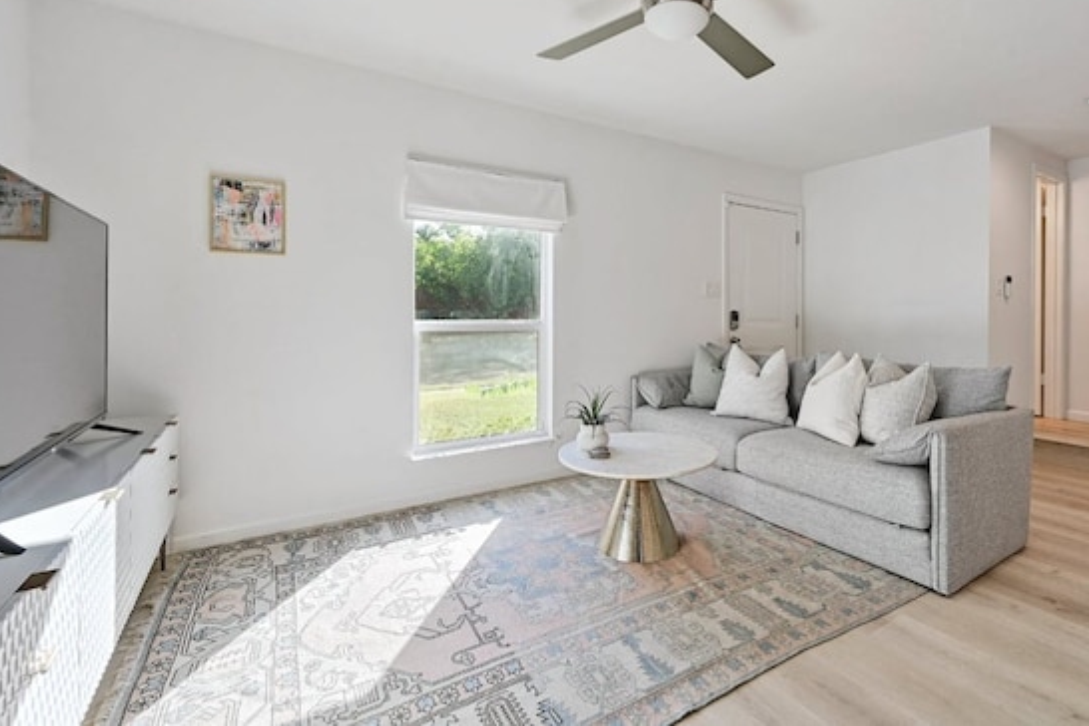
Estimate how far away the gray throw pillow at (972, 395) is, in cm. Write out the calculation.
Opposite edges: (937, 392), (1008, 391)
True size ≈ 34.4 cm
Size in pixels = √((1008 − 937)² + (392 − 391)²) = 71 px
Focal length ≈ 560 px
Depth = focal length × true size ÷ size in pixels = 560 × 34.4 ÷ 71 = 271.3 cm
